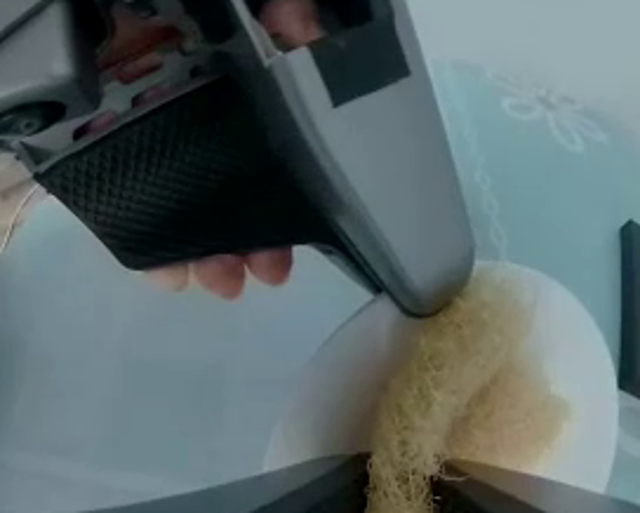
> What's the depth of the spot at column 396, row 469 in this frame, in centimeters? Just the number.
8.6
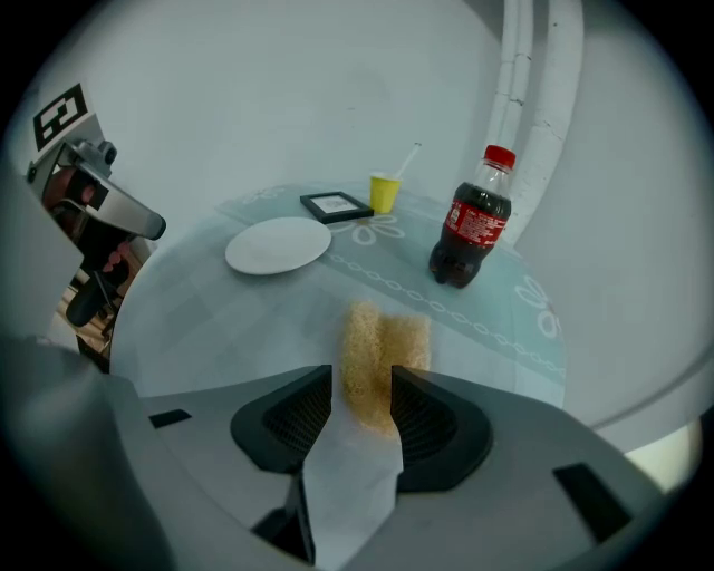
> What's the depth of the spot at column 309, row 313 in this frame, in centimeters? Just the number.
15.6
